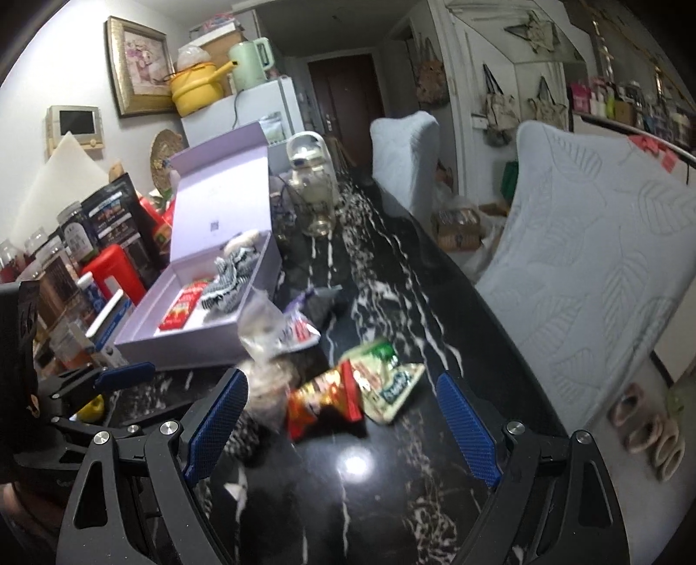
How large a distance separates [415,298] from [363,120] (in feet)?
12.785

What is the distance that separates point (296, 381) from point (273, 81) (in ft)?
3.769

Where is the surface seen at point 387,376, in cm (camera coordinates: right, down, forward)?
(3.9, 6.9, 22.2)

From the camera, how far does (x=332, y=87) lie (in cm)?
293.5

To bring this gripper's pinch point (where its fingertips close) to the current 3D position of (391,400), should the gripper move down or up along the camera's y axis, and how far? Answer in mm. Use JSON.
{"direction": "down", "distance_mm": 48}

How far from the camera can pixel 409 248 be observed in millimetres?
413

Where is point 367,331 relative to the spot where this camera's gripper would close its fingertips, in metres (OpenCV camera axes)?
(0.026, 0.002, 0.162)

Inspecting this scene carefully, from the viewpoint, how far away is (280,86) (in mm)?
826

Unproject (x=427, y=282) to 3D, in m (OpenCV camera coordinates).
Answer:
(0.110, -0.018, 0.336)

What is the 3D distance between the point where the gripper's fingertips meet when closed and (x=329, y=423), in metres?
0.110

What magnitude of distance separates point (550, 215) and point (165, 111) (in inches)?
55.28

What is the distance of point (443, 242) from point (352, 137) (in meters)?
2.669

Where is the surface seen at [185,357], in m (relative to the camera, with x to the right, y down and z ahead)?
(-0.193, 0.076, 0.284)

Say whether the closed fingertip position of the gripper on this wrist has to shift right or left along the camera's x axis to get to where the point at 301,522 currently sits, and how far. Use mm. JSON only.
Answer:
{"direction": "left", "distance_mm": 32}

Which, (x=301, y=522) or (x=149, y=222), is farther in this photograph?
(x=149, y=222)

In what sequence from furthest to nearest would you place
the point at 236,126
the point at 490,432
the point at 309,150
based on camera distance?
the point at 236,126 → the point at 309,150 → the point at 490,432

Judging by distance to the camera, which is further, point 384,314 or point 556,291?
point 556,291

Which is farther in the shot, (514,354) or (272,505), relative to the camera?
(514,354)

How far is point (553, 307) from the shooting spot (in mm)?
359

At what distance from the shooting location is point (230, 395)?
3.72 inches

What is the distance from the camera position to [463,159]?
1669 millimetres

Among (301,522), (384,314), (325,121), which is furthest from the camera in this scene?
(325,121)

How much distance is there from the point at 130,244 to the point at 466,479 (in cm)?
64.3

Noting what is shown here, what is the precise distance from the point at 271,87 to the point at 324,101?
2953 millimetres

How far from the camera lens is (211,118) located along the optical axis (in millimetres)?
849

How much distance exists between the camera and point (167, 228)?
0.461 m

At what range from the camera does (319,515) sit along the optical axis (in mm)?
147
